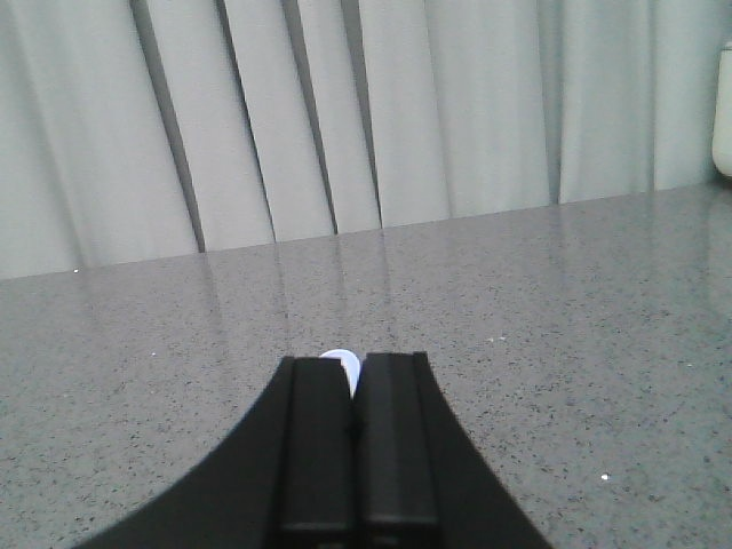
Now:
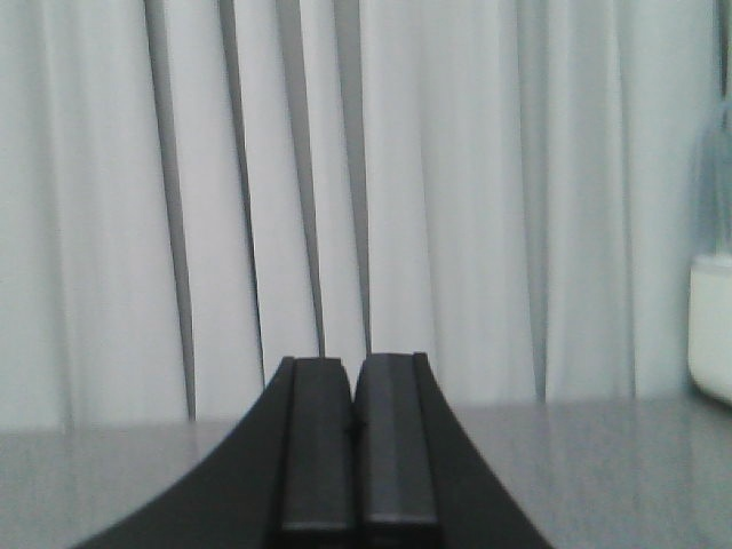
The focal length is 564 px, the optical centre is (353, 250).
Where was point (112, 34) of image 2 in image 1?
out of view
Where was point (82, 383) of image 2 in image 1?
[88, 228]
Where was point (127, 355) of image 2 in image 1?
[126, 194]
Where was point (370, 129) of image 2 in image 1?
out of view
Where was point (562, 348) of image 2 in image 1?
[577, 145]
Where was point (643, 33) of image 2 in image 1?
out of view
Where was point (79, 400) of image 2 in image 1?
[89, 244]
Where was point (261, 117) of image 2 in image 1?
out of view
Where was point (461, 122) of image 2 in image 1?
out of view
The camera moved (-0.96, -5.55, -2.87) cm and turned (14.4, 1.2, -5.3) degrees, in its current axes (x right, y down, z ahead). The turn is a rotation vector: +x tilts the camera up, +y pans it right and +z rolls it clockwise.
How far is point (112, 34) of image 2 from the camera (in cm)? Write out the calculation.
Same point in image 1: out of view, so can't triangulate
Depth by eye ≈ 73.7 cm
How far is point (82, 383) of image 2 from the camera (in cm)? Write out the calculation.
Same point in image 1: (88, 228)
Lens distortion: small
Without the rotation = (88, 228) rotated by (-14.4, -1.2, 5.3) degrees = (65, 346)
Disparity in y = 346 − 383 = -37 px
Pixels from centre = 346 − 250 = 96 px
Depth = (focal length × move down − pixels from centre × move ahead) ÷ disparity = (564 × (-5.55) − 96 × (-2.87)) ÷ (-37) = (-3130.2 − (-275.52)) ÷ (-37) = -2854.68 ÷ (-37) = 77.2 cm
